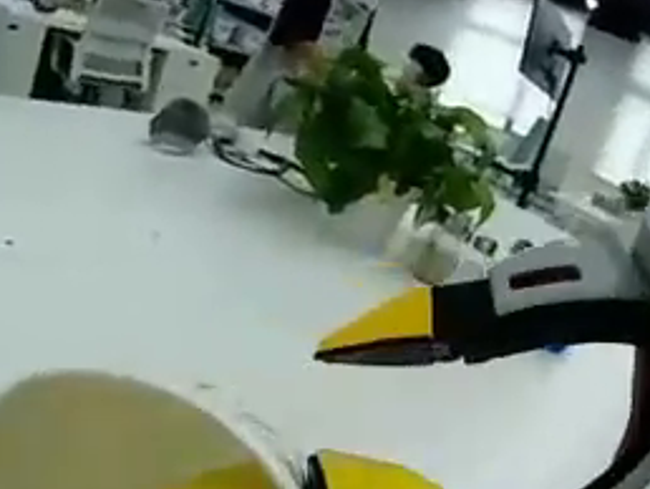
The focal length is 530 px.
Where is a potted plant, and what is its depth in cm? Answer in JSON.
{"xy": [396, 137], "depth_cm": 81.1}
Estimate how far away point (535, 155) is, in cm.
218.8
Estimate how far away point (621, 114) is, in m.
4.68
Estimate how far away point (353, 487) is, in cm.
8.7
